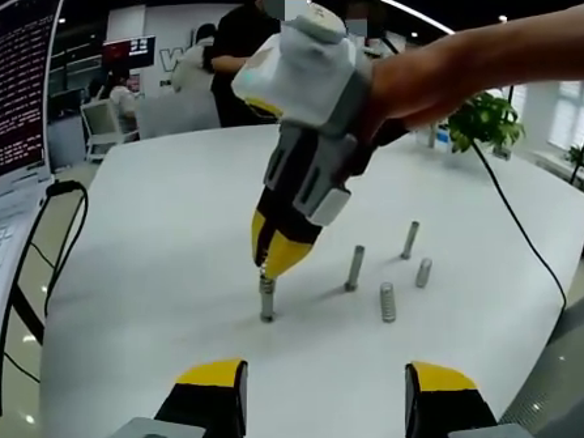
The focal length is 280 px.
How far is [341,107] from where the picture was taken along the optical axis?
15.9 centimetres

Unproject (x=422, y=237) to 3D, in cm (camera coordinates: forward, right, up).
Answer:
(42.8, 21.9, -2.9)

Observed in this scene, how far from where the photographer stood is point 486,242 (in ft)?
1.384

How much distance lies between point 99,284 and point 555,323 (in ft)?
2.102

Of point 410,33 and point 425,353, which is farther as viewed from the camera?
point 410,33

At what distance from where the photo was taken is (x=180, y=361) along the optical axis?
221mm

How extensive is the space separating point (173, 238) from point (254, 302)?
184 millimetres

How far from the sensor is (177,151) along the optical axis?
81.1 centimetres

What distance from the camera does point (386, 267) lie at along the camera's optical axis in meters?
0.356

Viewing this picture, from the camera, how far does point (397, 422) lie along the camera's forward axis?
17.0cm

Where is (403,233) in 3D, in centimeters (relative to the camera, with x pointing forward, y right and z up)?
(43.5, 18.4, -2.3)

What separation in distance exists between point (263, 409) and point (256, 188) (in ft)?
1.418

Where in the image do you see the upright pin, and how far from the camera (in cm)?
[267,302], 25.4 cm

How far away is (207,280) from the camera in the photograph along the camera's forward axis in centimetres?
32.2

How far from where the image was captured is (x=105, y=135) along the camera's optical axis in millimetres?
1822

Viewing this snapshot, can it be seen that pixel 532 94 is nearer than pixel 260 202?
No

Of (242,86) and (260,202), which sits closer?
(242,86)

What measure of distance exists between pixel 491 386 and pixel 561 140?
577.2 centimetres
